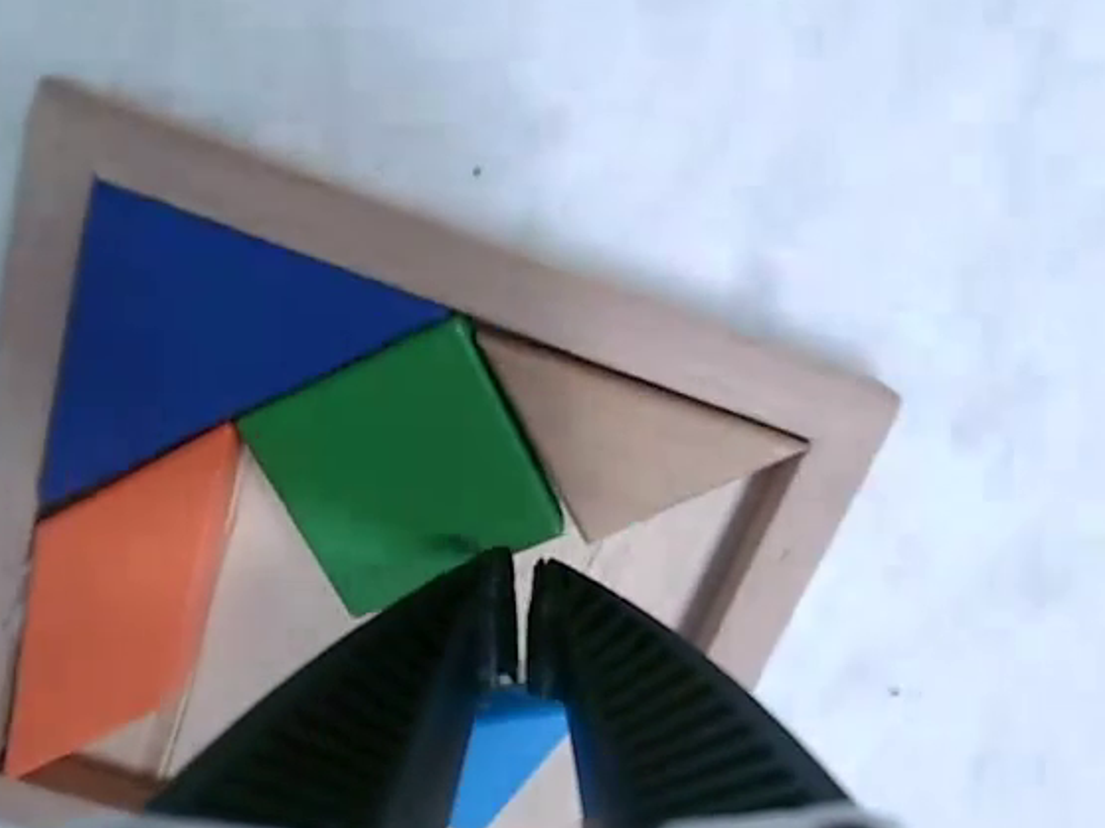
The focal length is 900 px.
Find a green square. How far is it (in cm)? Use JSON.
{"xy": [402, 467], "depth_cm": 12.6}
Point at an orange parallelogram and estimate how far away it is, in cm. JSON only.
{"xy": [113, 599], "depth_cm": 13.5}
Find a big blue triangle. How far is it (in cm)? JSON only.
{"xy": [184, 340], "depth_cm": 12.2}
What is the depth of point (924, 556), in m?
0.14
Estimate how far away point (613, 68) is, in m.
0.12
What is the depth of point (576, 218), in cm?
12.1
